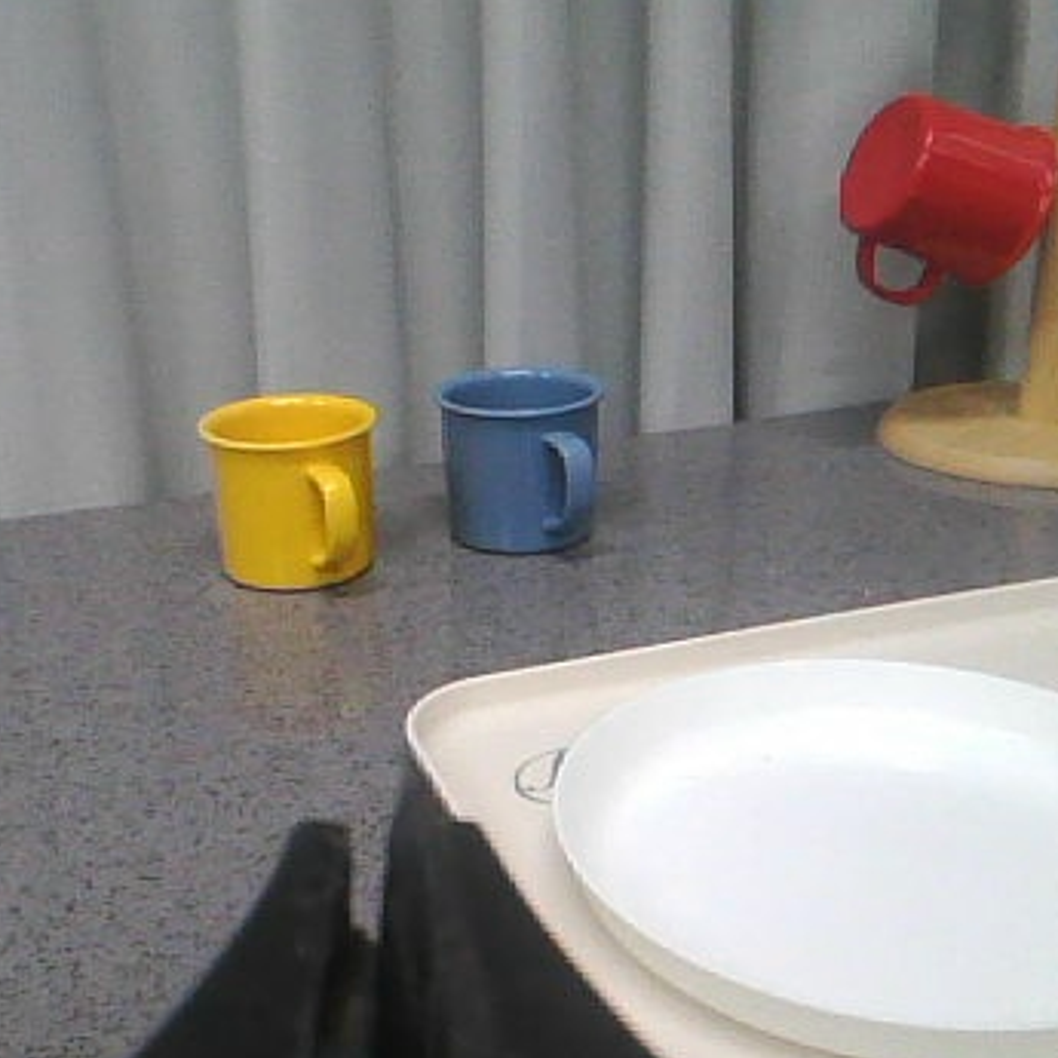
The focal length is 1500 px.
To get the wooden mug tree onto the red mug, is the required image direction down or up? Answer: up
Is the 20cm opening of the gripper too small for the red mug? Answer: no
